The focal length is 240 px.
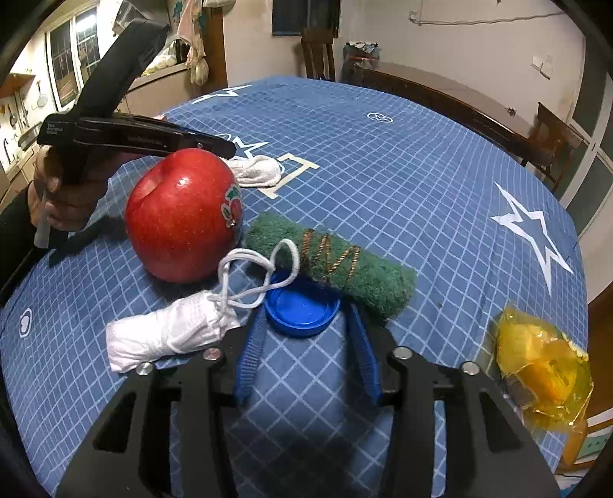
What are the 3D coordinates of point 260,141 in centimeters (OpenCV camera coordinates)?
(-5.8, -13.4, 25.9)

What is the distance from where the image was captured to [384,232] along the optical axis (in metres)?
0.174

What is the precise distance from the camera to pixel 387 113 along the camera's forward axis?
13.38 inches

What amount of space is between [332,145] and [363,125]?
8.9cm

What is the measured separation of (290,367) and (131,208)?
12.5cm

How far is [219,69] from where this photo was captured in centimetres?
98.0

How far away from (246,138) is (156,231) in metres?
0.213

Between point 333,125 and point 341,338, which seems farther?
point 333,125

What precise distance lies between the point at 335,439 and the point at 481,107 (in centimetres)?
103.3

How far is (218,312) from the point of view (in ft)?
0.363

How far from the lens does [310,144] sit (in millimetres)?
254

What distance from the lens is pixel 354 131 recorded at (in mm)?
284

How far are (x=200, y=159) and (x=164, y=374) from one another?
10.5cm

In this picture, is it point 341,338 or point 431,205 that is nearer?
point 341,338

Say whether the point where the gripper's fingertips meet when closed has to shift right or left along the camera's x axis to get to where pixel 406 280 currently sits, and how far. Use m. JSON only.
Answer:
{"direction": "right", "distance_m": 0.047}

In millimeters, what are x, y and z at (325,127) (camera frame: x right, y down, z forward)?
(23, -171, 289)

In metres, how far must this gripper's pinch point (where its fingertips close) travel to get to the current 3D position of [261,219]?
0.063

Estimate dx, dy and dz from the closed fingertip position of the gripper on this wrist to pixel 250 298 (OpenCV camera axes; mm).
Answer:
(-35, -10, 5)

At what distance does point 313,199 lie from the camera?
194mm

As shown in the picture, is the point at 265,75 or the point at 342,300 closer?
the point at 342,300

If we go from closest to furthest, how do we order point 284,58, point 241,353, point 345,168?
point 241,353
point 345,168
point 284,58

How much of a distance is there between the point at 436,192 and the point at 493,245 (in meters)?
0.079

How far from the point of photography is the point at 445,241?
170mm

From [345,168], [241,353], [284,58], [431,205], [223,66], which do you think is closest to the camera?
[241,353]

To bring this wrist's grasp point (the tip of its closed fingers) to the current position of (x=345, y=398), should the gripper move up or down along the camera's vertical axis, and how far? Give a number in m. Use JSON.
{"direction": "down", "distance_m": 0.038}

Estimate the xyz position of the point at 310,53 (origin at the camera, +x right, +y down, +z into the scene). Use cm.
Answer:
(1.4, -134.9, 116.7)

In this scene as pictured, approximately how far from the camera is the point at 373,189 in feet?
0.679
